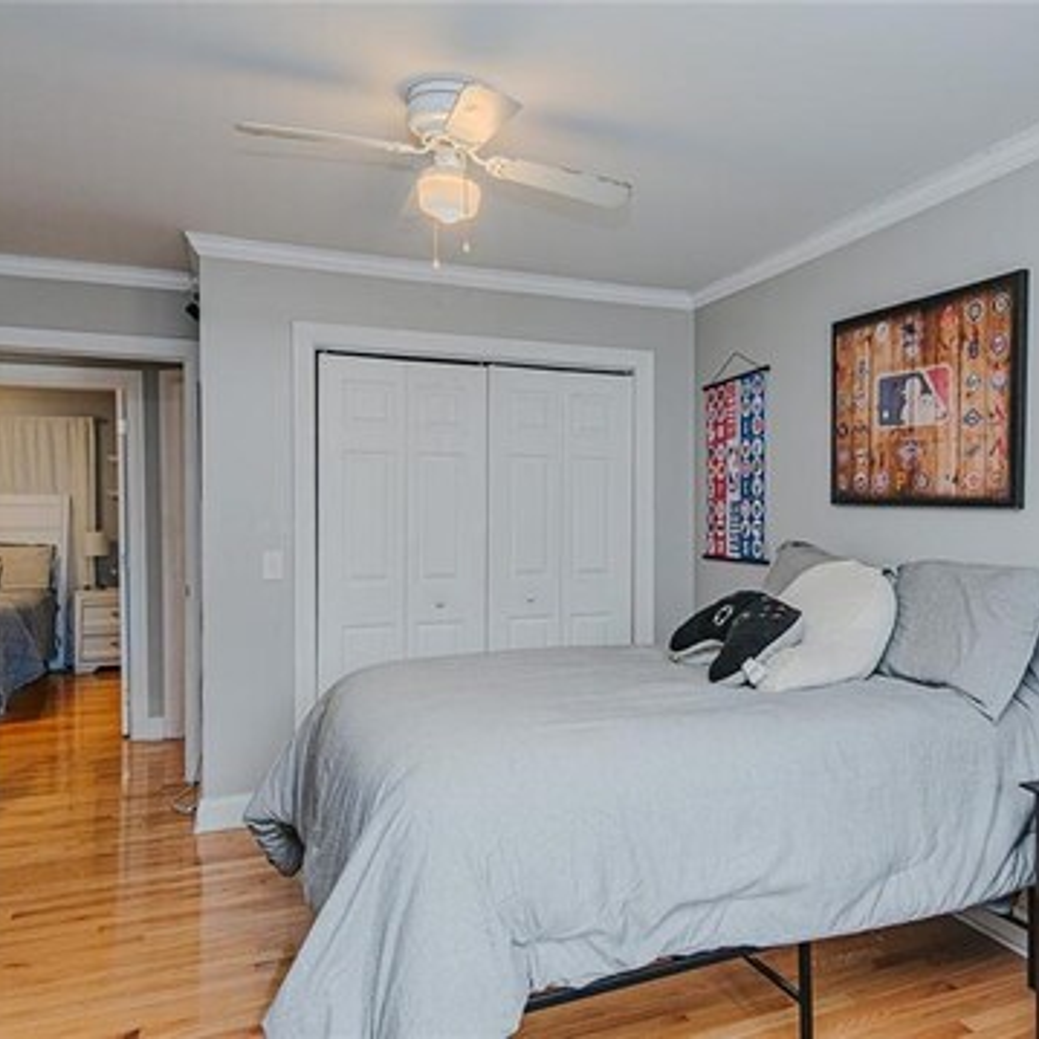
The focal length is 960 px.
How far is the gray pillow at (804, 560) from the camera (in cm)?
356.8
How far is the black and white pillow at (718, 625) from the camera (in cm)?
328.5
